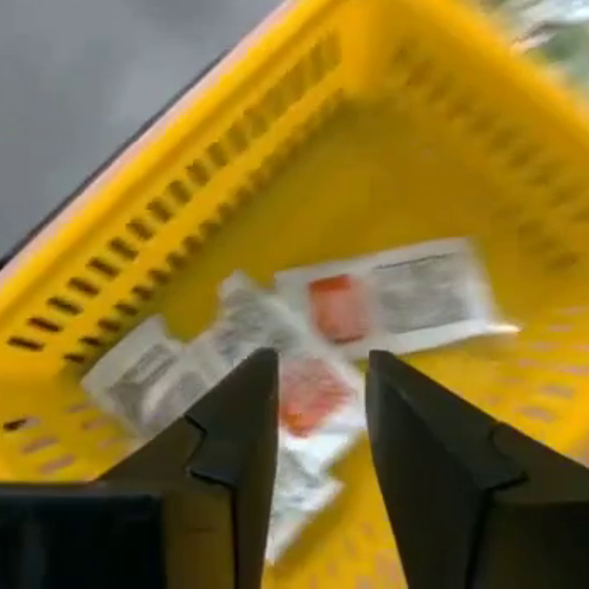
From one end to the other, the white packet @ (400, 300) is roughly 55 millimeters.
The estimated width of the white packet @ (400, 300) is 32 millimeters.
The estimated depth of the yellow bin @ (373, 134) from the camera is 176 millimeters.
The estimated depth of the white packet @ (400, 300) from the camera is 168 millimeters.
